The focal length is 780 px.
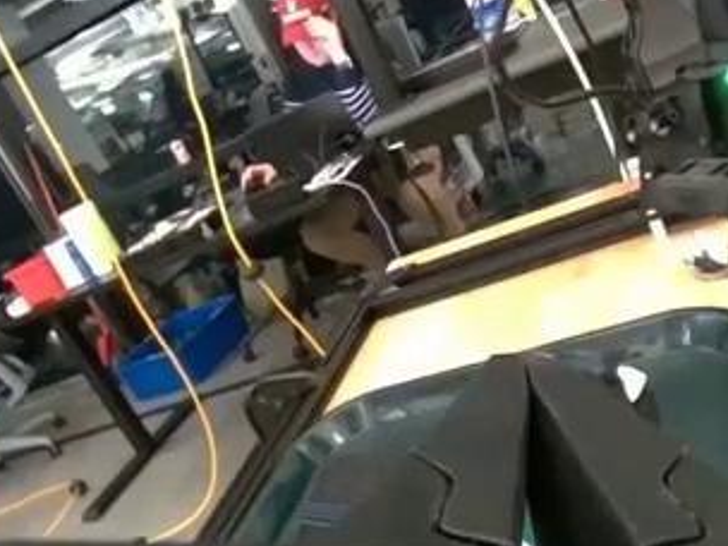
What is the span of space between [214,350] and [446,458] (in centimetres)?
363.7

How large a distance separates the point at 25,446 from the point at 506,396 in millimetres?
4168

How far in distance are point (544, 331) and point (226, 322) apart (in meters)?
3.156

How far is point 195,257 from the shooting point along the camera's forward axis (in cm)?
246.7

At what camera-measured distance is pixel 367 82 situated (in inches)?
47.73

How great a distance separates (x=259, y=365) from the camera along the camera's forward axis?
11.367 feet

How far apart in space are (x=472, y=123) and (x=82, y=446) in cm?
315.8

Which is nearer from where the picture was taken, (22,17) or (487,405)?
(487,405)

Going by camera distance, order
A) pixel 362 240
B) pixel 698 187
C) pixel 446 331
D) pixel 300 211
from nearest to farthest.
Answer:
1. pixel 698 187
2. pixel 446 331
3. pixel 300 211
4. pixel 362 240

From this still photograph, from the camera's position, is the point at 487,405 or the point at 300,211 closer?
the point at 487,405

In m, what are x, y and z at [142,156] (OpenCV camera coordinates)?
(-1.081, -0.574, 3.923)

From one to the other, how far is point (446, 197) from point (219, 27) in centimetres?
252.5

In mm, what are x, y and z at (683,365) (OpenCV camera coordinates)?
(210, 61, 492)

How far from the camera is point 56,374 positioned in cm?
415.3

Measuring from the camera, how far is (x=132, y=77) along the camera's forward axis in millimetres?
3821

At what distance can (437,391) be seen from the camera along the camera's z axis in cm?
60.0

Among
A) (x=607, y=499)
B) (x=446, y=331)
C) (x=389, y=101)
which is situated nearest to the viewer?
(x=607, y=499)

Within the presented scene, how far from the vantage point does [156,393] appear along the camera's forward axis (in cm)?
362.6

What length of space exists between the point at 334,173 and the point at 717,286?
1.646 meters

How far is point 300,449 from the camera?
2.000ft

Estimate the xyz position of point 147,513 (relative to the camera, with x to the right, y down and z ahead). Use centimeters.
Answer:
(-75.1, 84.3, 278.9)

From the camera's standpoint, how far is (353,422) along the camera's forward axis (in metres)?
0.622

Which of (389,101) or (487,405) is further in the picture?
(389,101)
